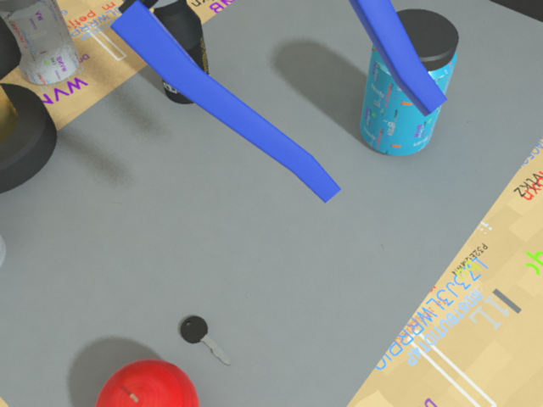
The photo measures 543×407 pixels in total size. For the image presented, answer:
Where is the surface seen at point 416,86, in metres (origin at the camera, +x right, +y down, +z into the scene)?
(0.059, -0.048, 0.219)

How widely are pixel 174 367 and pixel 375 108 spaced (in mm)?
267

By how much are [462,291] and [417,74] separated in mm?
253

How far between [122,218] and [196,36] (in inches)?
6.99

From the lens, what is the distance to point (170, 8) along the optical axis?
46.0 centimetres

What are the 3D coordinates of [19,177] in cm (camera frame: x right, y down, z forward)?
(-22.7, -2.3, 48.1)

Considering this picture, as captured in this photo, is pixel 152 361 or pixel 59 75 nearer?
pixel 152 361

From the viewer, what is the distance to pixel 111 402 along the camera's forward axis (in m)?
0.33

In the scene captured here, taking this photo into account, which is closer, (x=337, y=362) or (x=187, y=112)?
(x=337, y=362)

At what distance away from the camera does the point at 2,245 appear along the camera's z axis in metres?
0.45

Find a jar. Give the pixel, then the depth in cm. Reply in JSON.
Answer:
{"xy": [386, 101], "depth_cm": 44.2}

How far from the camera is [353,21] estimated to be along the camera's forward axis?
60.7 centimetres

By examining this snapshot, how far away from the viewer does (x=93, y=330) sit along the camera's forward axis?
1.353 feet

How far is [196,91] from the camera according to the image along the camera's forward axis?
0.23m

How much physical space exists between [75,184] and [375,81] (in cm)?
28.3

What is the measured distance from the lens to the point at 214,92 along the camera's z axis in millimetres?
227

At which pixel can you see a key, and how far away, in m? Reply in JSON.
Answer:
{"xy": [200, 335], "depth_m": 0.404}

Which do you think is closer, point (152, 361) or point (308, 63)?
point (152, 361)

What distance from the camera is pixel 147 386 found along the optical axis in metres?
0.33
